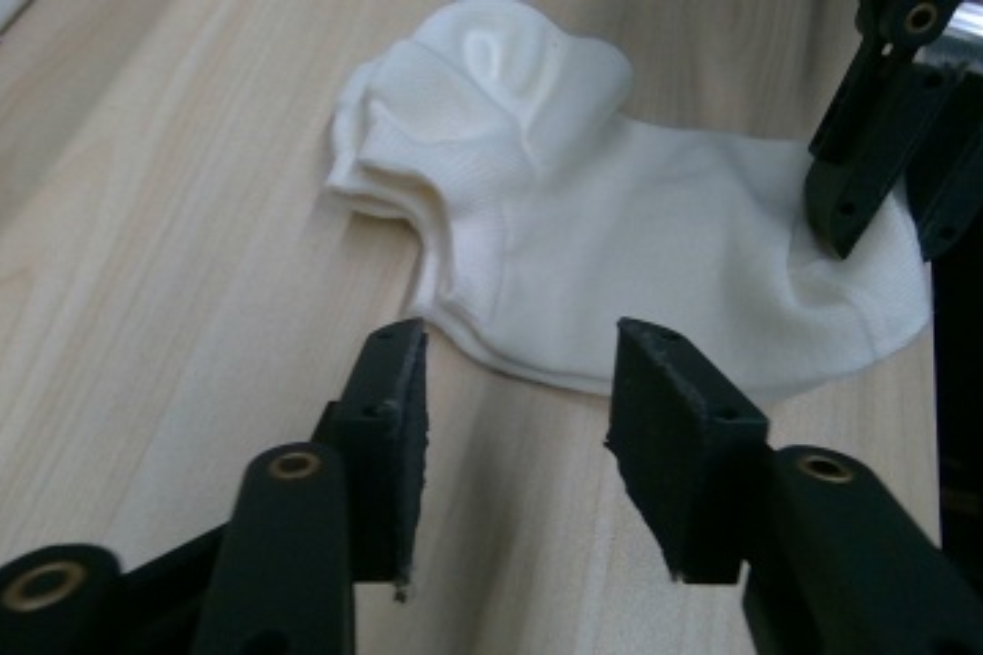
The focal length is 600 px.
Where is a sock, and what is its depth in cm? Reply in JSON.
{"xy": [602, 257], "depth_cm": 15.6}
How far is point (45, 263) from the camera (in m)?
0.150
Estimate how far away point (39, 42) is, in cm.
17.3
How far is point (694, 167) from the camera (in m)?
0.163
